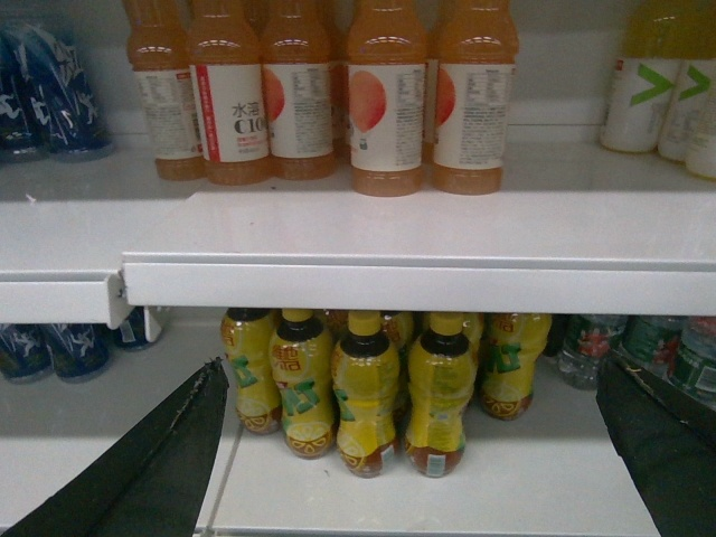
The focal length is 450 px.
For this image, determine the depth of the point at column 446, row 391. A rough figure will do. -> approx. 42 centimetres
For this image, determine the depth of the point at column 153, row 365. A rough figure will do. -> approx. 67 centimetres
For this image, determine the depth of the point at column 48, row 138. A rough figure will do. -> approx. 52 centimetres
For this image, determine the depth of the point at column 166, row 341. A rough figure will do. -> approx. 71 centimetres
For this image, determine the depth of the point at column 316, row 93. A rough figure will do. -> approx. 40 centimetres
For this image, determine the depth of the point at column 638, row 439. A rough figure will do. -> approx. 9 centimetres
